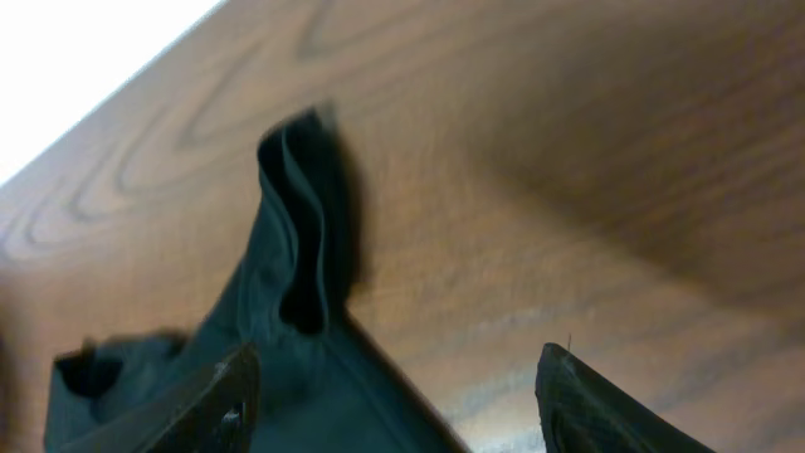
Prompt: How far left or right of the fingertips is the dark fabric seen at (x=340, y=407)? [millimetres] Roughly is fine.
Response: Left by 31 mm.

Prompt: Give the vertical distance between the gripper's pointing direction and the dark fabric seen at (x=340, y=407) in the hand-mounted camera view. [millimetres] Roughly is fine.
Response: Down by 105 mm.

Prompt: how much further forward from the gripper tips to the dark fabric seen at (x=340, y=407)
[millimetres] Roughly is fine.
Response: Approx. 82 mm.

